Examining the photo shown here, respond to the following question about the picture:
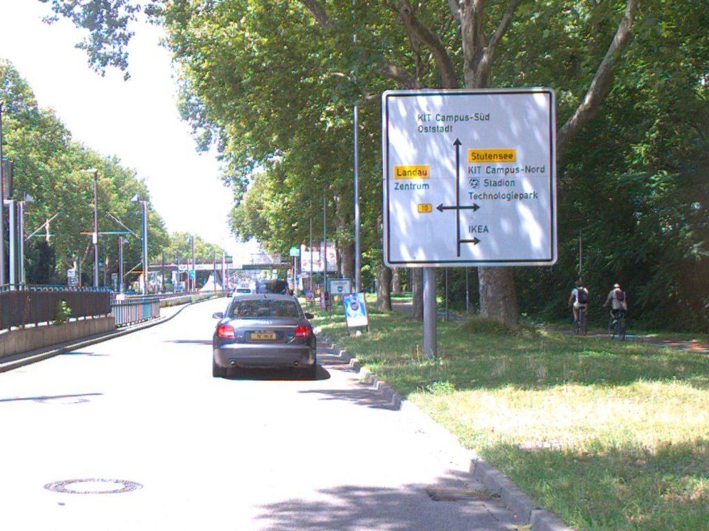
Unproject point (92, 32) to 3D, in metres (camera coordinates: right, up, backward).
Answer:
(-6.87, 5.82, -29.84)

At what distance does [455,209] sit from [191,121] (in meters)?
55.4

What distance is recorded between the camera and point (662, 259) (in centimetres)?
4406

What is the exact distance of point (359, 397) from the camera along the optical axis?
16760 mm

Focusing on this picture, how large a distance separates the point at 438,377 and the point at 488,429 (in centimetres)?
620

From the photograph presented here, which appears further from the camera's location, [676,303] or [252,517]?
[676,303]

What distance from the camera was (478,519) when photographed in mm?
8022

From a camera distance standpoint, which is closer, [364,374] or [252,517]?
[252,517]

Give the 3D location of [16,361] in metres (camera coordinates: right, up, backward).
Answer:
(-6.54, -1.78, -21.90)

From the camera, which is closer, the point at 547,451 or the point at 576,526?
the point at 576,526

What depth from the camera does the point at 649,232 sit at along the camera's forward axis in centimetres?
4371

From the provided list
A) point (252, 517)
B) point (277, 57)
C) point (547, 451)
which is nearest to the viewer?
point (252, 517)

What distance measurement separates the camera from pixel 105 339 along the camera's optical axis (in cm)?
3297

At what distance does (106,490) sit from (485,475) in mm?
3098

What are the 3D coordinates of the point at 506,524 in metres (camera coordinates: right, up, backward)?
(1.02, -1.66, -7.76)

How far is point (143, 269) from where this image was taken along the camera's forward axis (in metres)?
73.1

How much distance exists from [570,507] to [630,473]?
951mm

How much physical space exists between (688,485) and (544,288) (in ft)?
190

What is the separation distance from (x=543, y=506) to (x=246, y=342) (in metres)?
11.6

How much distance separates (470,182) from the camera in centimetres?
2211

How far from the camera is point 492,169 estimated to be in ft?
72.6

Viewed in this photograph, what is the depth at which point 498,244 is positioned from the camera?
72.5 ft

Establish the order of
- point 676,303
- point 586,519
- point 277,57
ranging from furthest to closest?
point 676,303 > point 277,57 > point 586,519
